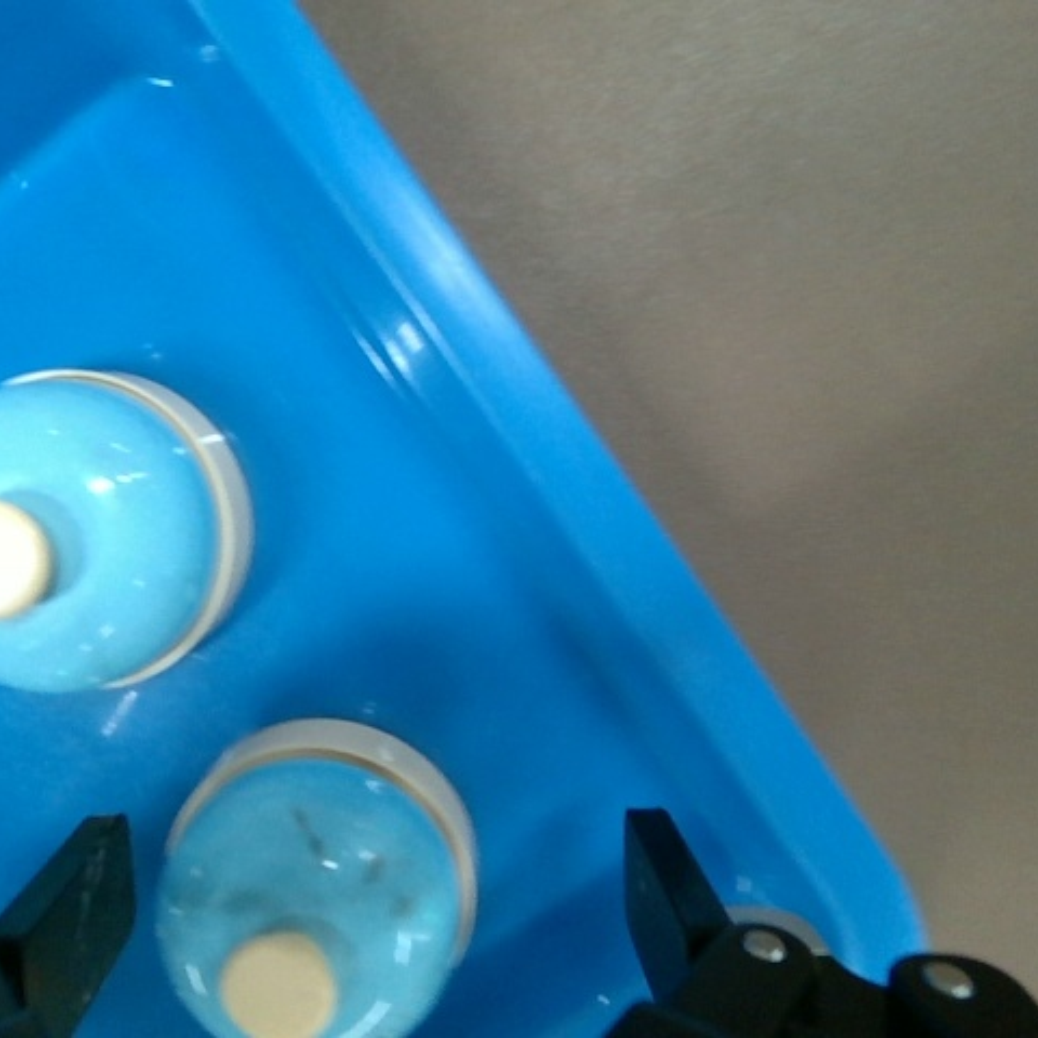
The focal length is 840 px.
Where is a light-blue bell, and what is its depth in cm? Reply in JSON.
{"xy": [316, 879], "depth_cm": 14.4}
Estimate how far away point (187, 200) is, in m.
0.166
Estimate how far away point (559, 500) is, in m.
0.141
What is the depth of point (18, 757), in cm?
18.4
